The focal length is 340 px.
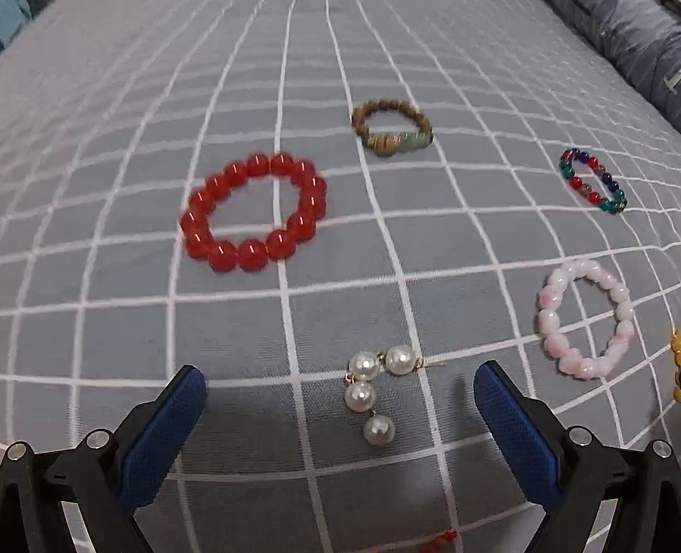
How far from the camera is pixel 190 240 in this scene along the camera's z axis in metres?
0.141

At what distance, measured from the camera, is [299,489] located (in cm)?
10.4

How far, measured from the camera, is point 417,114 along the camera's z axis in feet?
0.682

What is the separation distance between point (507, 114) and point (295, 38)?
224mm

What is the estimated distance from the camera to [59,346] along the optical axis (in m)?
0.114

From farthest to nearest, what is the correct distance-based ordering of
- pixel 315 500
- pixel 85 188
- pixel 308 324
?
pixel 85 188
pixel 308 324
pixel 315 500

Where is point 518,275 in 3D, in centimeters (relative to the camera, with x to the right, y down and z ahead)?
(8.8, -0.1, 15.1)

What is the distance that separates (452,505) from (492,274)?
0.105 m

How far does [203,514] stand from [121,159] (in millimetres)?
204

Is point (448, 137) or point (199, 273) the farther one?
point (448, 137)

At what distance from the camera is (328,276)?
0.477 feet

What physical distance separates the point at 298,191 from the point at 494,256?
10.5cm

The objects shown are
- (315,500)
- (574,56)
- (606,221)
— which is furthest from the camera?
(574,56)

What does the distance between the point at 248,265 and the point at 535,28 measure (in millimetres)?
739

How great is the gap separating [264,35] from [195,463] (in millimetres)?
382

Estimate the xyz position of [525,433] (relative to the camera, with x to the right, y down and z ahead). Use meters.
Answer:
(0.049, 0.041, 0.072)

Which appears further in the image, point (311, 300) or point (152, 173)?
point (152, 173)

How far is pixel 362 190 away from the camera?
17.3cm

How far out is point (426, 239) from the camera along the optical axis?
0.158m

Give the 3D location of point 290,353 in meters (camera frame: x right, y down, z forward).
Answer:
(-0.019, 0.030, 0.128)

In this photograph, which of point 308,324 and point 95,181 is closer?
point 308,324

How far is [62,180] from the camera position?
165 millimetres

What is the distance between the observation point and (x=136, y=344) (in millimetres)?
121
